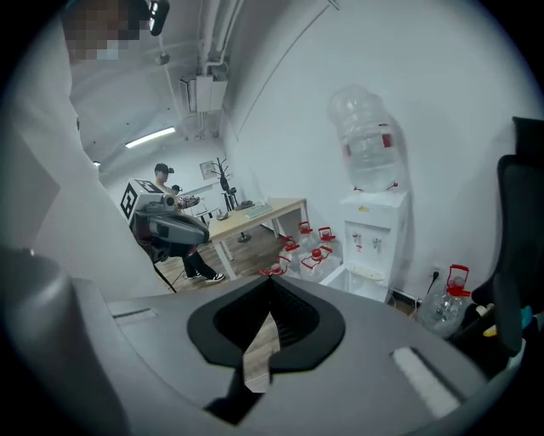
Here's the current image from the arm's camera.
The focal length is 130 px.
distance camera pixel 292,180 That's 139 centimetres.
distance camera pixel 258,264 That's 171 centimetres.
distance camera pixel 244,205 That's 166 centimetres.
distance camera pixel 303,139 That's 104 centimetres.
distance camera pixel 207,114 That's 274 centimetres.
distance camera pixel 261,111 That's 142 centimetres.
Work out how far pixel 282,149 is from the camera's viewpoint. About 135 centimetres from the camera.
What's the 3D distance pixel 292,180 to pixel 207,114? About 331 centimetres, straight-line.
